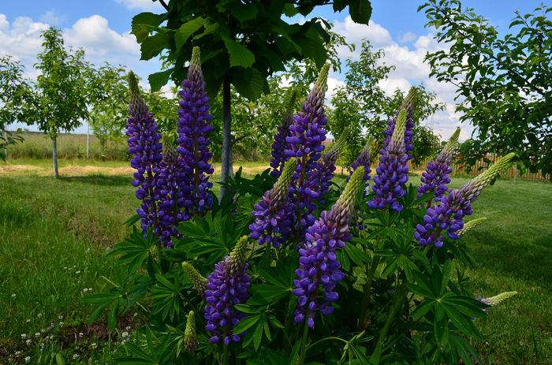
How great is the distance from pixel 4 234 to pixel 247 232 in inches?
211

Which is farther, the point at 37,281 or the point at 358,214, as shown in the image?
the point at 37,281

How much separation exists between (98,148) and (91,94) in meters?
15.5

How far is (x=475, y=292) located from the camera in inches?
204

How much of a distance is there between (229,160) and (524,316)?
422cm

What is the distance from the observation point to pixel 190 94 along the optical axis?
2252 millimetres

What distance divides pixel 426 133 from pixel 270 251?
13642 millimetres

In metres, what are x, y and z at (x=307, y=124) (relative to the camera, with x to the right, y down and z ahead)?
(0.16, -0.29, 1.88)

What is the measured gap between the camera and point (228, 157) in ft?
9.48

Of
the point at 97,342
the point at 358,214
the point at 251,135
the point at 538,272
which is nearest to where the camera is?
the point at 358,214

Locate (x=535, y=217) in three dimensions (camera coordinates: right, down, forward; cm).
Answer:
(837, 112, 1212)

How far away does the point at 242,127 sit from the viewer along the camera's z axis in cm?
878

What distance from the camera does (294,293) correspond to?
1562 mm

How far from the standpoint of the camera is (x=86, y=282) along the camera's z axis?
14.5ft

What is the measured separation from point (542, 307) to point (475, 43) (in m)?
4.06

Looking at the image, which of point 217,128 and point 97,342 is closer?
point 97,342

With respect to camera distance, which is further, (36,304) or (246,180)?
(36,304)

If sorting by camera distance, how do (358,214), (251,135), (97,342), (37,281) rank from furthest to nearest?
(251,135), (37,281), (97,342), (358,214)

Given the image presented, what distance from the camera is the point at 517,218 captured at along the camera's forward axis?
11.8 metres

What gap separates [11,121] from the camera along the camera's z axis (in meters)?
14.0

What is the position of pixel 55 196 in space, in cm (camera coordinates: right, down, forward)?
(-617, 40, 1050)

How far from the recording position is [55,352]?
3357 mm

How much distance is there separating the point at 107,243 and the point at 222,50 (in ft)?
15.4
